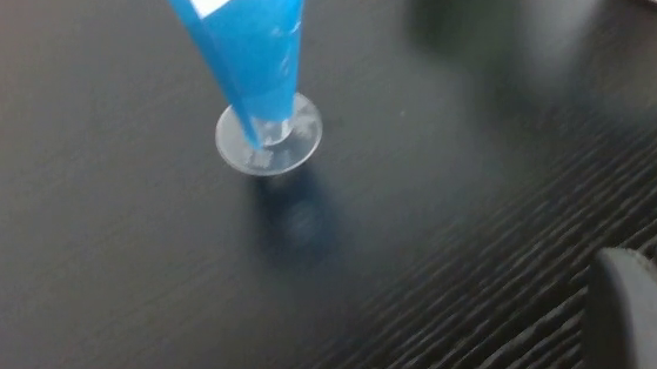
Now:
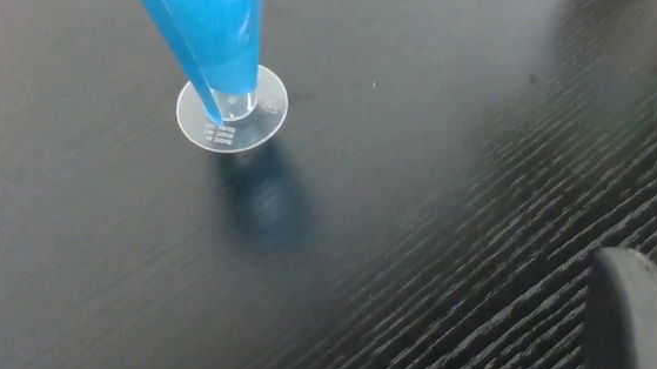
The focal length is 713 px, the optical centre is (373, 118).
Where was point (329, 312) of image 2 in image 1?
[361, 328]
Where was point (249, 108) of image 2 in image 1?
[285, 134]
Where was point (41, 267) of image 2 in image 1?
[90, 280]
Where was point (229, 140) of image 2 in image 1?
[266, 163]
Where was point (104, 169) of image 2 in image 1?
[148, 189]
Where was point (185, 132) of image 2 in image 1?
[223, 155]
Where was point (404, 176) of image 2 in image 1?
[432, 201]
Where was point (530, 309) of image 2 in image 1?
[552, 329]
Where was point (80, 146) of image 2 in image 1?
[126, 166]
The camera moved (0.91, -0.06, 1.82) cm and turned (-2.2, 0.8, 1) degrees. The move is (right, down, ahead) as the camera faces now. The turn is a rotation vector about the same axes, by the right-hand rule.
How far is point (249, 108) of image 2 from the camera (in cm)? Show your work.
Match in image 1: (285, 134)
Lens distortion: small
With the camera's turn undone = (285, 134) rotated by (2.2, -0.8, -1) degrees = (275, 108)
Disparity in x = 275 - 249 = 26 px
Pixels from centre = 275 - 373 = -98 px
Depth = (focal length * move right - pixels from centre * move ahead) / disparity = (713 * 0.91 - (-98) * 1.82) / 26 = (648.83 - (-178.36)) / 26 = 827.19 / 26 = 31.8 cm
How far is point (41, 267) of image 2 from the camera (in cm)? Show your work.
Match in image 1: (90, 280)
Lens distortion: small
With the camera's turn undone = (90, 280) rotated by (2.2, -0.8, -1) degrees = (83, 257)
Disparity in x = 83 - 41 = 42 px
Pixels from centre = 83 - 373 = -290 px
Depth = (focal length * move right - pixels from centre * move ahead) / disparity = (713 * 0.91 - (-290) * 1.82) / 42 = (648.83 - (-527.8)) / 42 = 1176.63 / 42 = 28.0 cm
